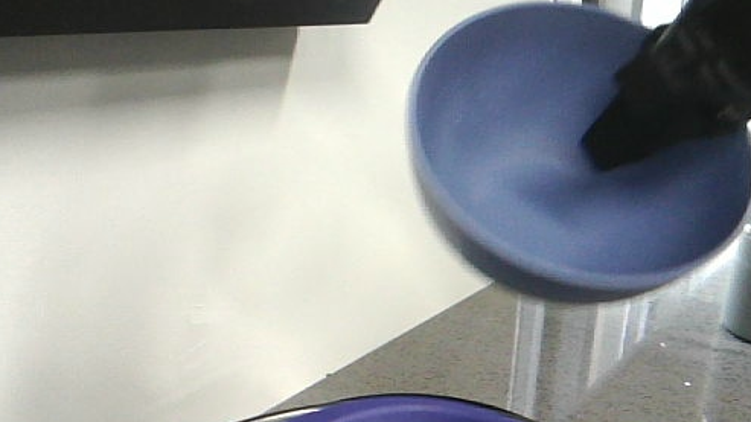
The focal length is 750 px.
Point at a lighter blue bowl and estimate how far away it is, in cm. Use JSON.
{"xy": [514, 84], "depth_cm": 37.0}
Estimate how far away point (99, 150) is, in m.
0.423
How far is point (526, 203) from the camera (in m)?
0.367
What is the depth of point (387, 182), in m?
0.644
